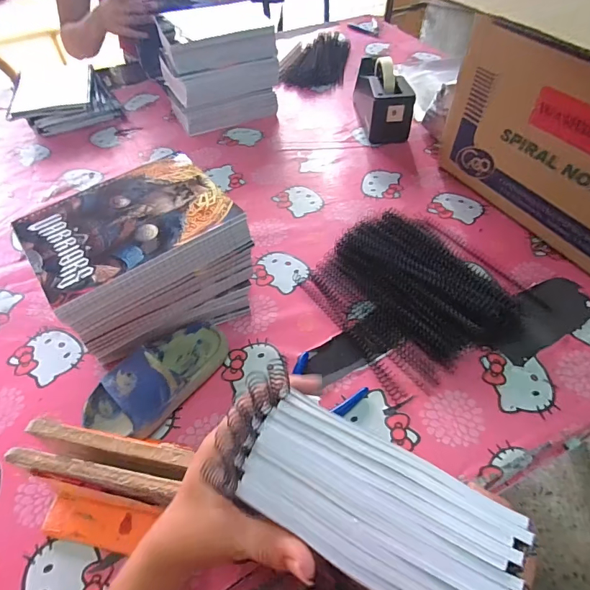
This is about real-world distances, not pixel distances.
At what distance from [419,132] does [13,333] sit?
786 mm

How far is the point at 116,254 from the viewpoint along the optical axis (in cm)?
39.2

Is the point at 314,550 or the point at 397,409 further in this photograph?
the point at 397,409

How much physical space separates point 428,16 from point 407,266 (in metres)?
2.171

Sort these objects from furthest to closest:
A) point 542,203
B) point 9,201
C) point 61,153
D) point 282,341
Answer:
1. point 61,153
2. point 9,201
3. point 542,203
4. point 282,341

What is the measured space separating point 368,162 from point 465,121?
176 millimetres

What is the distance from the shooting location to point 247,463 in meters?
0.224

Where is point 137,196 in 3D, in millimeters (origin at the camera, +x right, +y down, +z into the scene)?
(-172, -108, 445)

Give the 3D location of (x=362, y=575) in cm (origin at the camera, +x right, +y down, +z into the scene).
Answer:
(3.3, 13.7, 19.8)

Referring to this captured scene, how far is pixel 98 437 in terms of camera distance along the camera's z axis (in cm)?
33.2

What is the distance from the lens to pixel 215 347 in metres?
0.500

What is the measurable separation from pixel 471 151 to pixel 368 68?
0.331 metres

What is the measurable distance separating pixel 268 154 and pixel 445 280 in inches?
18.04

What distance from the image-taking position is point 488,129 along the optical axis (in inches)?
24.70

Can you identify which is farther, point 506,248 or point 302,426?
point 506,248

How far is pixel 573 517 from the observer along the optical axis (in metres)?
1.132

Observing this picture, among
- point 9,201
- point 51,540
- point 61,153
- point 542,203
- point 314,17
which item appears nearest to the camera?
point 51,540

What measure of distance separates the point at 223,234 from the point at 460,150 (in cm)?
48.0

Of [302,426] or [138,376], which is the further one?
[138,376]

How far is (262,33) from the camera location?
2.546 ft

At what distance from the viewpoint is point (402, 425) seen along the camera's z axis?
1.453 ft

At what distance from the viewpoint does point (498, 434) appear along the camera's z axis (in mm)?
431

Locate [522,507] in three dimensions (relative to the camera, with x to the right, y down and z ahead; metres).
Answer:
(0.649, 0.608, 1.163)
